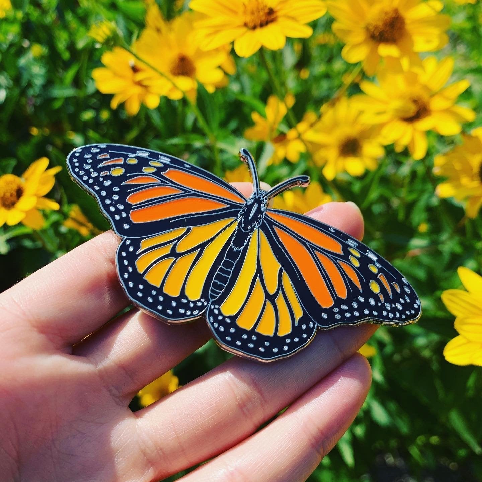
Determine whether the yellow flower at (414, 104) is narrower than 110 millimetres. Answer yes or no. Yes.
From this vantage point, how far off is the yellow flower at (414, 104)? 381 millimetres.
